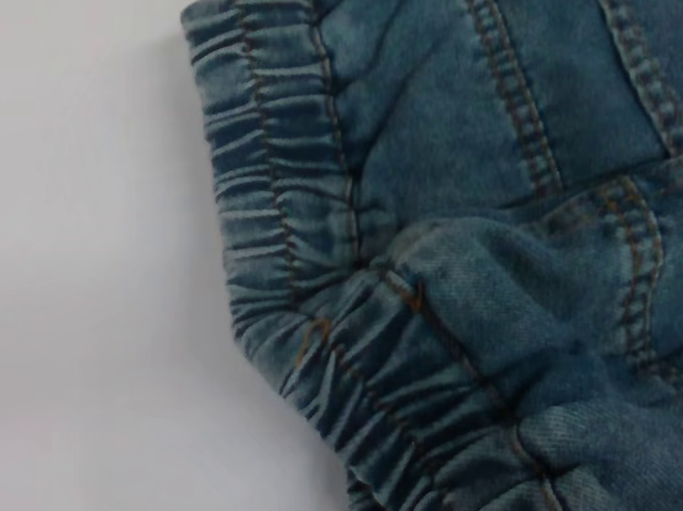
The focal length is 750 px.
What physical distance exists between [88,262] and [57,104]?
58mm

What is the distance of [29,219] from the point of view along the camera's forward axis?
0.251 m

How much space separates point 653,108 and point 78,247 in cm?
18.8

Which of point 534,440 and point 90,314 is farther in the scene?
point 90,314

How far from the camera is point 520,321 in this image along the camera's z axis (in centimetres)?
20.4

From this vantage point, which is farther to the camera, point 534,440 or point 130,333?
point 130,333

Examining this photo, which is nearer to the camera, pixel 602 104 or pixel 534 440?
pixel 534 440

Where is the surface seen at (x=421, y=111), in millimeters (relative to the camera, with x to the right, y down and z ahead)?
(25, -45, 236)

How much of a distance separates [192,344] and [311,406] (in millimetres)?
48

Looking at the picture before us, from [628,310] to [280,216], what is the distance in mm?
106

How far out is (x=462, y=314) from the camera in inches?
8.05

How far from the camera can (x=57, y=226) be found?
25.0cm

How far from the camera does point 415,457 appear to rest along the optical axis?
0.673ft

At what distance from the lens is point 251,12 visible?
0.240 m

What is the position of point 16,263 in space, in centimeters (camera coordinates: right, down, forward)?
(-10.6, 0.3, 24.8)

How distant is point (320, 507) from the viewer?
22.3cm

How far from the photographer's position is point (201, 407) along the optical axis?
0.233 metres
